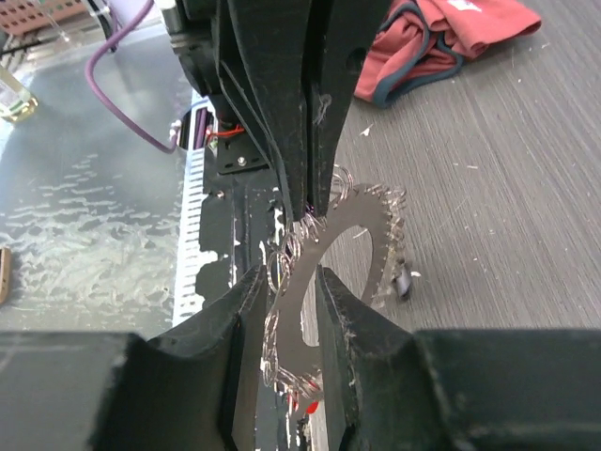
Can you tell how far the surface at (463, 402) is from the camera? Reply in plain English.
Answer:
1.2 in, roughly.
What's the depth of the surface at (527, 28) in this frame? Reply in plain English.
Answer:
16.9 in from the camera.
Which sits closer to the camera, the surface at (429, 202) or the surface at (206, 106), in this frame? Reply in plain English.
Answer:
It looks like the surface at (429, 202) is nearer.
